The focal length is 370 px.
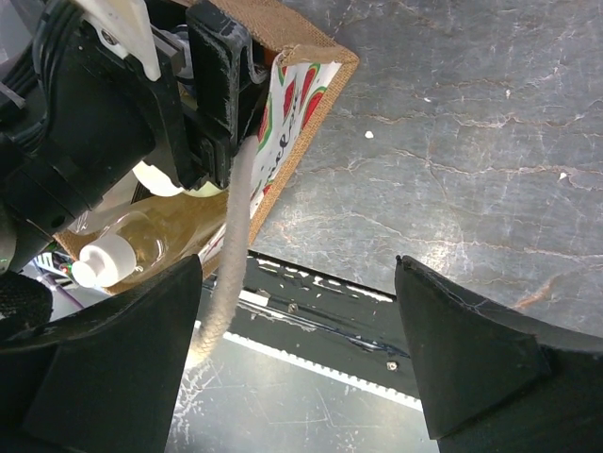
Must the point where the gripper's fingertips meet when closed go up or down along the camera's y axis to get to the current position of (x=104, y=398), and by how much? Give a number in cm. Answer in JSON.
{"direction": "down", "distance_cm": 1.9}

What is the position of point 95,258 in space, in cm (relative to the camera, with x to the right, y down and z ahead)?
(-13.0, 1.9, 23.1)

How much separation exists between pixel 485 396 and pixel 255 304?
1.220 feet

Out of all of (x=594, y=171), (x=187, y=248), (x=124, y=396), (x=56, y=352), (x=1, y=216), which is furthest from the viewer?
(x=594, y=171)

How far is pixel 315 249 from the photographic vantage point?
1.263 ft

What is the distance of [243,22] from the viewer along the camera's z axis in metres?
0.18

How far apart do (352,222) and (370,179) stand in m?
0.05

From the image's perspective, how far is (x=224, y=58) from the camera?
0.420 ft

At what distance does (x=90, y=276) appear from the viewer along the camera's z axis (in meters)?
0.23

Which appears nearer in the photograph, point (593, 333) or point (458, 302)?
point (458, 302)

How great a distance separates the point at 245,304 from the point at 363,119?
250 millimetres

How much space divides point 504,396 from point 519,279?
11.95 inches

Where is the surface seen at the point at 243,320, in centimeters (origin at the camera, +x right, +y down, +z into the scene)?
(-7.0, 11.3, 44.7)

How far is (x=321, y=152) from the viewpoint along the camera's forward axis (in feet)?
1.14

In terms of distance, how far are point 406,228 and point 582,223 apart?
14.0 centimetres

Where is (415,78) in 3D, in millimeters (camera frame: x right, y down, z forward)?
(93, -122, 300)

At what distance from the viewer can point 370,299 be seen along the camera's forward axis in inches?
15.13

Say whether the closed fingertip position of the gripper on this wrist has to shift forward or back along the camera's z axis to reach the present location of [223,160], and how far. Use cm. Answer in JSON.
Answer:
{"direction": "forward", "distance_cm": 2.6}

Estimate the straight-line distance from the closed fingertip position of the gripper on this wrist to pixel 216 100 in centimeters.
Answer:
7.7

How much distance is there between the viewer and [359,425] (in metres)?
0.45

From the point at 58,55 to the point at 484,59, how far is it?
0.921 feet

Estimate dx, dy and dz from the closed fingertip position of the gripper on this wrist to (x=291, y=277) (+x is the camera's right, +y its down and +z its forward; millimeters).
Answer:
(-9, 39, 257)

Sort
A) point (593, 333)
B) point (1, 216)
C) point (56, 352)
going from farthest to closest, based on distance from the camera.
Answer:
point (593, 333) → point (1, 216) → point (56, 352)

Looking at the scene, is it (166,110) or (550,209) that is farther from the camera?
(550,209)

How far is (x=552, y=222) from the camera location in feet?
1.00

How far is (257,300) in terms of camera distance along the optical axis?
1.415 feet

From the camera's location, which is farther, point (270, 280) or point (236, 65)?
point (270, 280)
